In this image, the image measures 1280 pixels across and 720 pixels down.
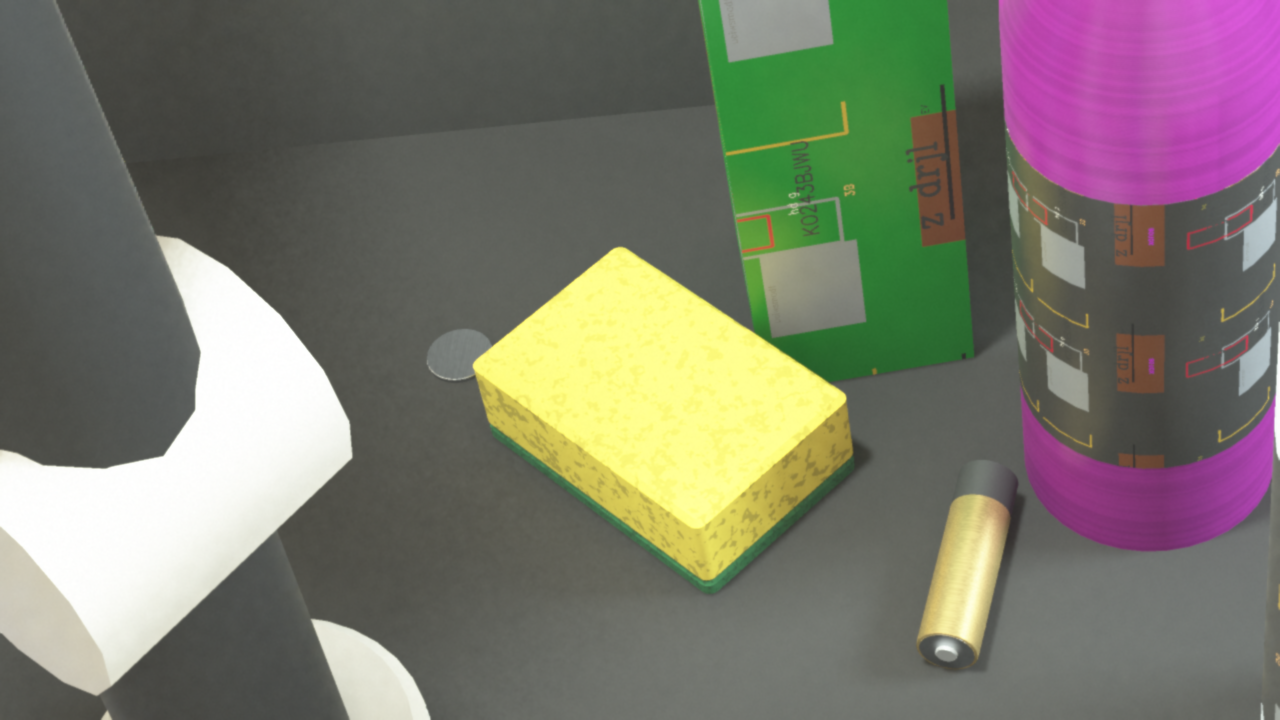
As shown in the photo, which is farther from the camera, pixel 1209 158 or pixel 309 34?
pixel 309 34

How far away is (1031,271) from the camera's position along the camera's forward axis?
78.4 cm

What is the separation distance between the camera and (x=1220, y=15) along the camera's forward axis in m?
0.700

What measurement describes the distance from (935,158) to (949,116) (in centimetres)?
1.7

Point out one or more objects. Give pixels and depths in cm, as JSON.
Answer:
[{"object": "coin", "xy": [457, 355], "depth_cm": 93.4}, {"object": "battery", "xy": [967, 565], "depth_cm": 83.0}]

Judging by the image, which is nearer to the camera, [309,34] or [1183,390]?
[1183,390]

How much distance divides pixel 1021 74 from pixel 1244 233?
7.8cm

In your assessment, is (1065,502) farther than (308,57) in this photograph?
No

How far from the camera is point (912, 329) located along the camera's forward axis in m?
0.892

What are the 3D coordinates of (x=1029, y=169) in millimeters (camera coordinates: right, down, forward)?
(103, -51, 752)

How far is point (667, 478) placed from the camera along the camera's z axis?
844 mm

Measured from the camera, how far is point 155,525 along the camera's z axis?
664mm

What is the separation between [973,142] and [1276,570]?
0.989ft

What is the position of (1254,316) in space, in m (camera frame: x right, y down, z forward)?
(0.170, -0.012, 0.782)

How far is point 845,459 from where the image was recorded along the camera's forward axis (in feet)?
2.869

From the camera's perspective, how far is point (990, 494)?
0.847m

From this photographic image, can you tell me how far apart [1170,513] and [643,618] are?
0.160 m

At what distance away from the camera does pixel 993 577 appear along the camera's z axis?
32.84 inches
